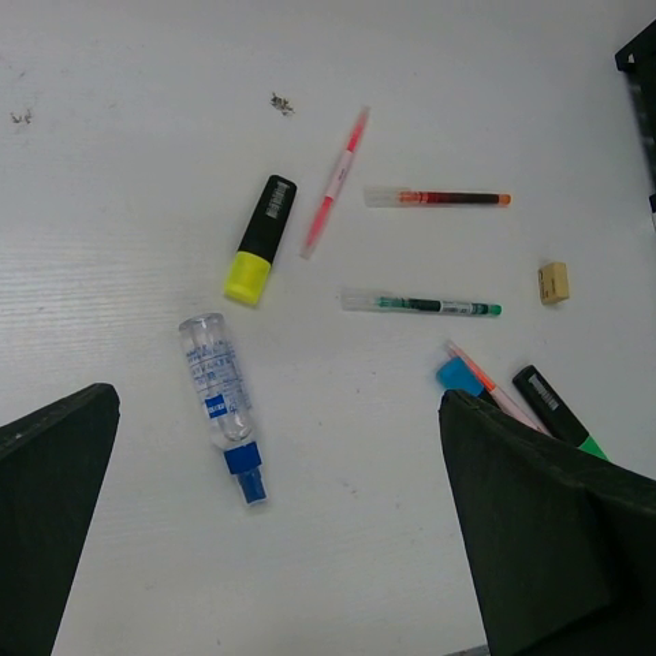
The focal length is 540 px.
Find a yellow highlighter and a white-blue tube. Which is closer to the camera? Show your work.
Yellow highlighter: pixel (260, 239), depth ≈ 39.4 cm
White-blue tube: pixel (216, 391), depth ≈ 34.6 cm
Depths: 34.6 < 39.4
Answer: white-blue tube
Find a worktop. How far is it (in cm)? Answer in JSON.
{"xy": [26, 246], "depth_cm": 36.1}
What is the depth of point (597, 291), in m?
0.490
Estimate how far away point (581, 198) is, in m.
0.511
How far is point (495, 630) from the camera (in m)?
0.108
